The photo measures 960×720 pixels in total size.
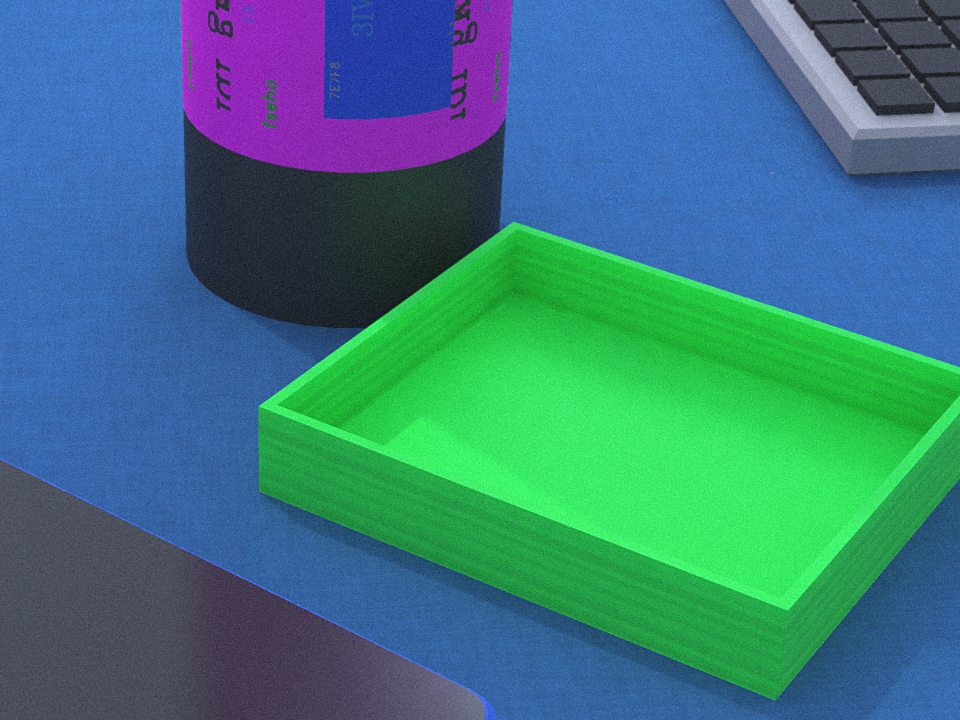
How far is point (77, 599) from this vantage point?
44.3 cm

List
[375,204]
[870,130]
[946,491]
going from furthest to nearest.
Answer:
1. [870,130]
2. [375,204]
3. [946,491]

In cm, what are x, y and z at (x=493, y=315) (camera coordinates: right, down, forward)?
(0.3, -1.0, 55.2)

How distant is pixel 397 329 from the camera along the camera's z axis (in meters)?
0.515

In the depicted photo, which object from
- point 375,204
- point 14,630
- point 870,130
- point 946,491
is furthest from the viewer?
point 870,130

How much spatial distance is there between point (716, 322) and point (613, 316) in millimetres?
27

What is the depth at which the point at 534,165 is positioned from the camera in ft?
2.056

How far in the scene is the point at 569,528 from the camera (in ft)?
1.473

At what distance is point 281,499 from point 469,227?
96mm

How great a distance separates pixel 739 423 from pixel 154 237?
158 millimetres

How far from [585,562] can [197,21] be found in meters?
0.161

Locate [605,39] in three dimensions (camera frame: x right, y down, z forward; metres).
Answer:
(0.037, -0.094, 0.701)

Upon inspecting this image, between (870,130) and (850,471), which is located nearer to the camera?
(850,471)

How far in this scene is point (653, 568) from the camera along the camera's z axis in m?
0.442

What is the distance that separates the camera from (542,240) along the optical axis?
1.799ft

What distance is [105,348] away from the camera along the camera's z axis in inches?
21.13

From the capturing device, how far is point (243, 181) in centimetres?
53.7

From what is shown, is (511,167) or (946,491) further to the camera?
(511,167)

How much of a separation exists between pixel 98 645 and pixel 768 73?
0.324 meters

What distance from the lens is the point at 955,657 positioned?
454 mm

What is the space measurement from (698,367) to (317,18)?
0.378 ft

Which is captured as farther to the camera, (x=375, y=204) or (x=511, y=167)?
(x=511, y=167)

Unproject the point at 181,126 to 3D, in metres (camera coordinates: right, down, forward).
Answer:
(-0.080, -0.062, 0.637)
